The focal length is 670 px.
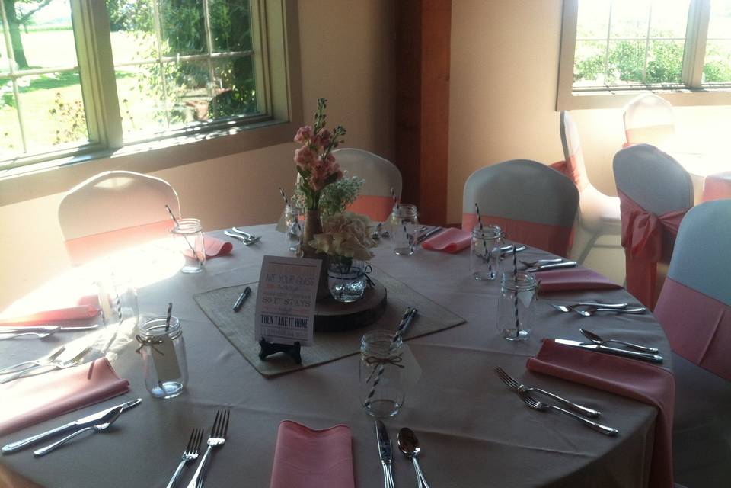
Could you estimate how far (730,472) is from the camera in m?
1.55

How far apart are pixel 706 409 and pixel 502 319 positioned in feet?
1.91

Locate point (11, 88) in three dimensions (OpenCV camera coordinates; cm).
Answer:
(-143, -62, 269)

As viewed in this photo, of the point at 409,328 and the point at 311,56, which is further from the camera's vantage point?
the point at 311,56

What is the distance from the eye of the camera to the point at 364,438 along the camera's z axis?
3.66ft

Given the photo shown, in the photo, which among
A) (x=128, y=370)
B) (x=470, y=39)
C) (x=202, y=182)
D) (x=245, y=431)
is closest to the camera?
(x=245, y=431)

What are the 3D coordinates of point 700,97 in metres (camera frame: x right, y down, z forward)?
(2.27, -0.99, 4.53)

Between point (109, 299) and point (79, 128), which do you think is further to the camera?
point (79, 128)

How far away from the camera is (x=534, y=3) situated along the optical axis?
4.19 m

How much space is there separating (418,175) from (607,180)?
146 cm

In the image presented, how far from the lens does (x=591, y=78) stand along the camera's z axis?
178 inches

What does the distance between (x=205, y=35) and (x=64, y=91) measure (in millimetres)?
765

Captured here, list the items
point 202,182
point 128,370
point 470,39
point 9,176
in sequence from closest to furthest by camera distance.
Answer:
point 128,370 → point 9,176 → point 202,182 → point 470,39

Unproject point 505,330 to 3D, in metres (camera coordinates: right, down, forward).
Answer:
(0.31, 0.19, 1.47)

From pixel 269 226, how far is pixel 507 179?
0.85 m

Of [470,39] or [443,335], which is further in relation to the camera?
[470,39]

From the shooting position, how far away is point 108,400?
4.08 ft

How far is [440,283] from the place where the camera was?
179cm

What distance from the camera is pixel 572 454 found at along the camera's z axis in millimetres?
1066

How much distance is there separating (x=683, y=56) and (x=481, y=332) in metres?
3.94

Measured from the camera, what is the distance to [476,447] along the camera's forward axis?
1.08 metres

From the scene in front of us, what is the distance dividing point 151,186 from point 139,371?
1.15 metres

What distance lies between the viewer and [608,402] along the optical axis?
3.96 ft
